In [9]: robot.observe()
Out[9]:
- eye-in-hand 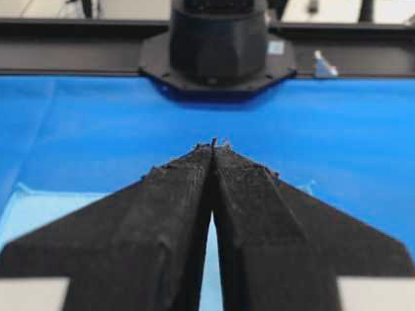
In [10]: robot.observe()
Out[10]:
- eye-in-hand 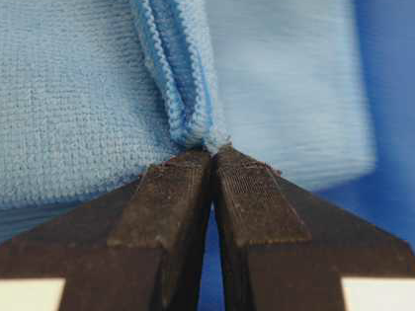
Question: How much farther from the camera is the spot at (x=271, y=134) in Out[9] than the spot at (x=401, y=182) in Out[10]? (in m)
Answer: 0.540 metres

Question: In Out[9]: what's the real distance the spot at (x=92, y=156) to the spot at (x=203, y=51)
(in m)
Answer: About 0.195 metres

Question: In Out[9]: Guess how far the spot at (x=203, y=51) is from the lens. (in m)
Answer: About 0.765 metres

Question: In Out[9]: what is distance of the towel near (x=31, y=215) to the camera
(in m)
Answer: About 0.590 metres

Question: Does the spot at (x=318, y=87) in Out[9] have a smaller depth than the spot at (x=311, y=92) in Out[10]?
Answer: Nope

